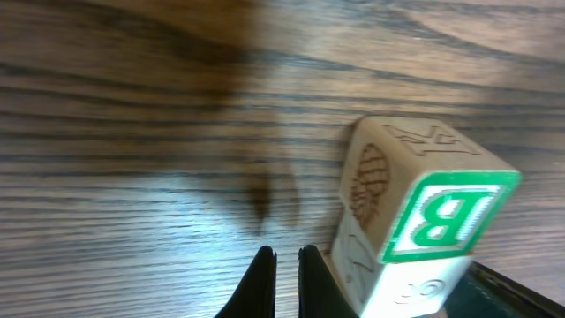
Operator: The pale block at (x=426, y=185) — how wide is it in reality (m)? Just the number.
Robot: 0.042
